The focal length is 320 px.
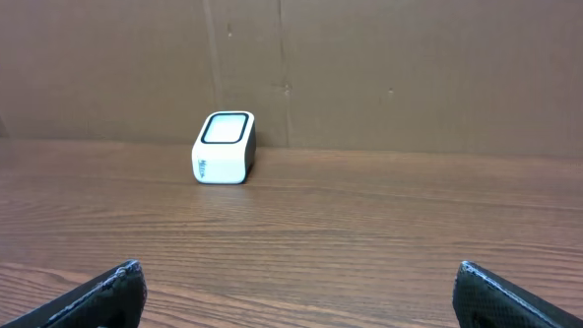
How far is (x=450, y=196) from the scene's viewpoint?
0.460 metres

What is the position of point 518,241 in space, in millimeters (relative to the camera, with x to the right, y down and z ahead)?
(266, 91, 367)

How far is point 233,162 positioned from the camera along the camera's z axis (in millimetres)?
514

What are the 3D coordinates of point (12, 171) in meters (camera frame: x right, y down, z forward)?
(-0.548, 0.015, 0.632)

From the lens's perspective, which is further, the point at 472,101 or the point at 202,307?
the point at 472,101

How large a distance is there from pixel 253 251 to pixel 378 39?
1.318ft

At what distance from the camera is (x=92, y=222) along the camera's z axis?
0.459 metres

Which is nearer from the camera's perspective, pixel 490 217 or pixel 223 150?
pixel 490 217

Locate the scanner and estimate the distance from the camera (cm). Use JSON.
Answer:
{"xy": [225, 147], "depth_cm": 51.8}

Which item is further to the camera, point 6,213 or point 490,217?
point 6,213

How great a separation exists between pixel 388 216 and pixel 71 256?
404 millimetres

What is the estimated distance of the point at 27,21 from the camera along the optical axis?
0.699m

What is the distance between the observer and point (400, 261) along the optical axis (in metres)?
0.352

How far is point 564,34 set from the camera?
0.471 m

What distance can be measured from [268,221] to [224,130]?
197 mm

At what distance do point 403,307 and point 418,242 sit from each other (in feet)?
0.331

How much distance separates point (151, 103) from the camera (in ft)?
2.316

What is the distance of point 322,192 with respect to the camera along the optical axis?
0.493 metres
